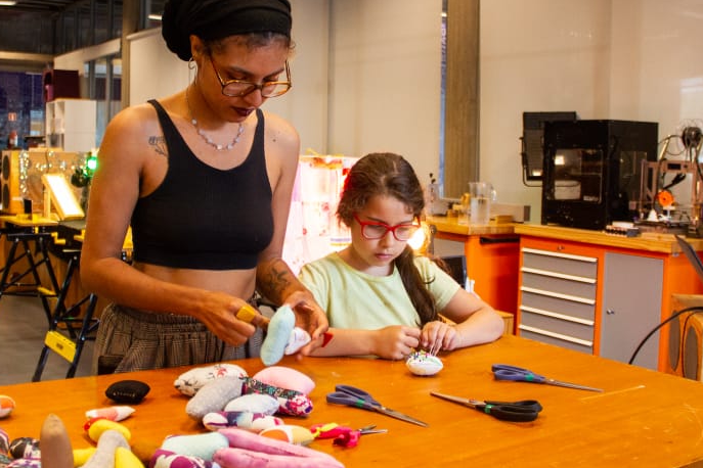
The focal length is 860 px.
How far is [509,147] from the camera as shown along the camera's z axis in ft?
21.1

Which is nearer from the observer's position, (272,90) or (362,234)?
(272,90)

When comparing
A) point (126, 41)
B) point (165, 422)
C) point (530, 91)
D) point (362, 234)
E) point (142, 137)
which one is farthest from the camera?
point (126, 41)

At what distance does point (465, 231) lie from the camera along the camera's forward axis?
542 centimetres

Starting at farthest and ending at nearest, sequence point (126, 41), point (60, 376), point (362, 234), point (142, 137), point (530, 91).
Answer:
point (126, 41)
point (530, 91)
point (60, 376)
point (362, 234)
point (142, 137)

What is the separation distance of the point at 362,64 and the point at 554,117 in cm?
241

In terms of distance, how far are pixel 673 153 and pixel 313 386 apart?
432 centimetres

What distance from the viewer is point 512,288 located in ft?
18.8

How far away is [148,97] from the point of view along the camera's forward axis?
1130 centimetres

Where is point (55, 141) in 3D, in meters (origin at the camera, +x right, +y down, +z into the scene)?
(-4.82, -1.51, 13.75)

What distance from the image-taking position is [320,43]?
822cm

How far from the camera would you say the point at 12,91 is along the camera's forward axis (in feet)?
54.9

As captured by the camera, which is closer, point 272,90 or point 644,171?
point 272,90

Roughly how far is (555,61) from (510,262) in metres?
1.49

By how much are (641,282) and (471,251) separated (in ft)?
3.75

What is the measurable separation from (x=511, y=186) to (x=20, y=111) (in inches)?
522

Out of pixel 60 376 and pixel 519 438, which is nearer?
pixel 519 438

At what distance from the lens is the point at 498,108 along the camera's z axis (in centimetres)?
649

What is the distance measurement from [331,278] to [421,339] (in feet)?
1.31

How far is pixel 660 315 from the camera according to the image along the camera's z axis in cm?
458

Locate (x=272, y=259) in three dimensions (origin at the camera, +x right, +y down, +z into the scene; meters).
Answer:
(-0.17, 0.06, 1.89)

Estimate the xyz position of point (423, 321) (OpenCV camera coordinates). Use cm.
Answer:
(18, 22, 221)

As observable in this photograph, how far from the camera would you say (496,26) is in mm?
6452
